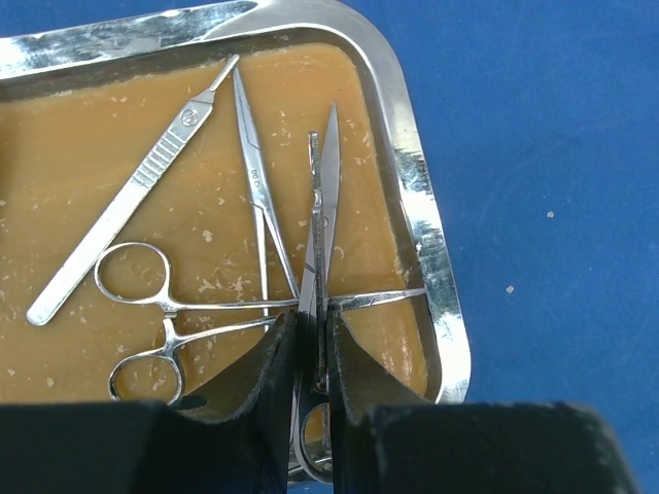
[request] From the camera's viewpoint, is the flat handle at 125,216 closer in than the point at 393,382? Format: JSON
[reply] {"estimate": false}
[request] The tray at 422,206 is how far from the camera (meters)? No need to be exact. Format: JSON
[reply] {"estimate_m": 0.16}
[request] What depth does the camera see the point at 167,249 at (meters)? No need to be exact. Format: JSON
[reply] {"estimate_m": 0.15}
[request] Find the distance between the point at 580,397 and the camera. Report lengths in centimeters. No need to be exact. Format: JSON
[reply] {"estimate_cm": 18}
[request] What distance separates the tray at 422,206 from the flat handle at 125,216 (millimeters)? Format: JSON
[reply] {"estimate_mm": 115}
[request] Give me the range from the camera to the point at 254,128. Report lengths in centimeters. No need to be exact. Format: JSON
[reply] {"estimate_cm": 16}
